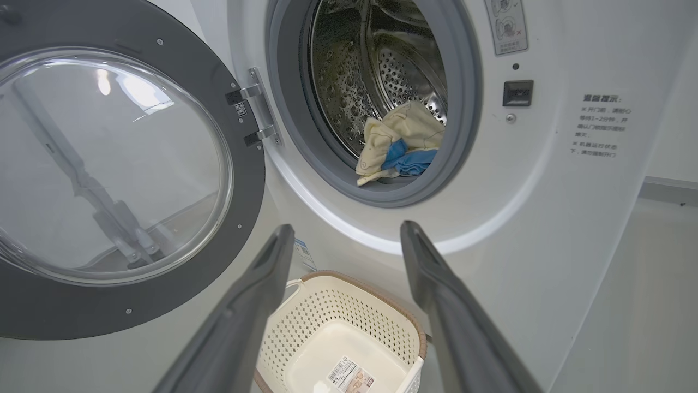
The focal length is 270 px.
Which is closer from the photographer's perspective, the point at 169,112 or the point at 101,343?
the point at 169,112

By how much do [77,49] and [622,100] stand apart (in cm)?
54.1

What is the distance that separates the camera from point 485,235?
29.2 centimetres

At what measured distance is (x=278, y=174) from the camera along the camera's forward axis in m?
0.55

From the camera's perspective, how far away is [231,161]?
461 mm

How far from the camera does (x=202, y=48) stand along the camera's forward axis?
0.40 m

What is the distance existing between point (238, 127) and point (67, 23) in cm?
23.3

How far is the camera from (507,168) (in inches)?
9.89

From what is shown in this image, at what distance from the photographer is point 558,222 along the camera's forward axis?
231mm

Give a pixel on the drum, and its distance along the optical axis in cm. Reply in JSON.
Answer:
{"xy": [381, 55], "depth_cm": 60.6}

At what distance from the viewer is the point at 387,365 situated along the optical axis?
18.88 inches

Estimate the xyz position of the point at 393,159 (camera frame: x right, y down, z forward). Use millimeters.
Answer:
(77, -55, 433)

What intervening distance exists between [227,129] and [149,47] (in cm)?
14.7

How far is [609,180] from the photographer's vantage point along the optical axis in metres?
0.19

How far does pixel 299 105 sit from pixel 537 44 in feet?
1.11

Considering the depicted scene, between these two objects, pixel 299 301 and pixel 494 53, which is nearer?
pixel 494 53

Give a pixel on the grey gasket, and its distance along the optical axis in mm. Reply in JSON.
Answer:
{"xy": [464, 109], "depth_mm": 249}

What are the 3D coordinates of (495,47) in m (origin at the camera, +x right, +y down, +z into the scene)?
(0.119, -0.115, 0.208)

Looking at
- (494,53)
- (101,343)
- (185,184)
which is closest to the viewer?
(494,53)
